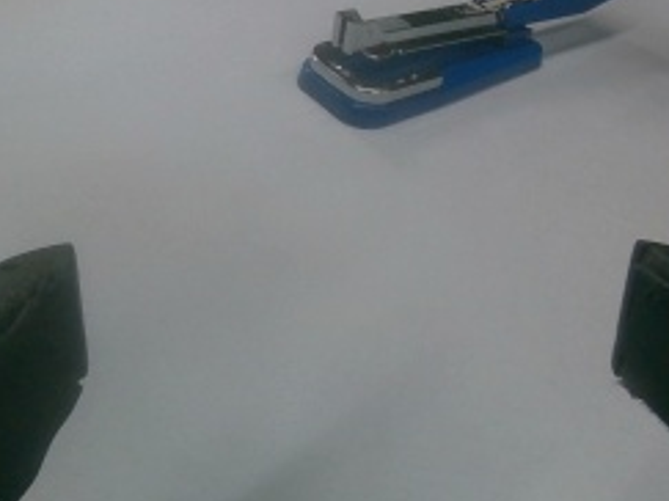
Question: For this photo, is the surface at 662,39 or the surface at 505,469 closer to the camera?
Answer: the surface at 505,469

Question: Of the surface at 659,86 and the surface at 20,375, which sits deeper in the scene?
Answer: the surface at 659,86

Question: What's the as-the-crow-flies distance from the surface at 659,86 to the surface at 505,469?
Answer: 25.6 cm

